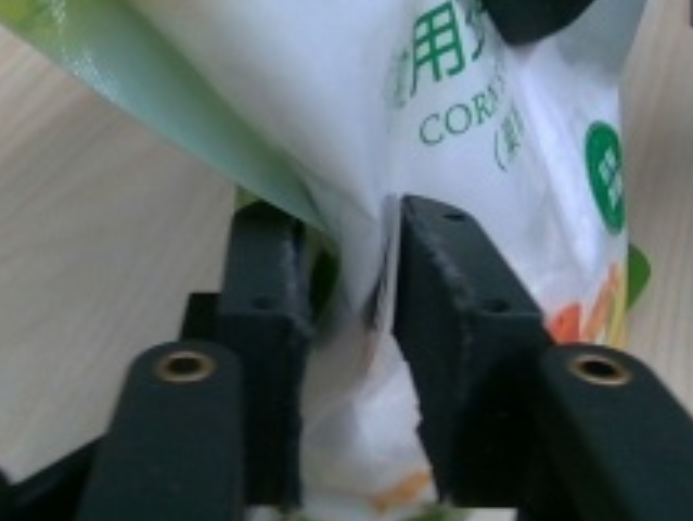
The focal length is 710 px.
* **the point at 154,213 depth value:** 21 centimetres.
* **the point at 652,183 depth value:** 26 centimetres.
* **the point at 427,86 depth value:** 10 centimetres.
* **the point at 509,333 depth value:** 8 centimetres.
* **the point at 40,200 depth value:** 20 centimetres.
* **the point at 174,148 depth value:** 22 centimetres.
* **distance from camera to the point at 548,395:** 7 centimetres.
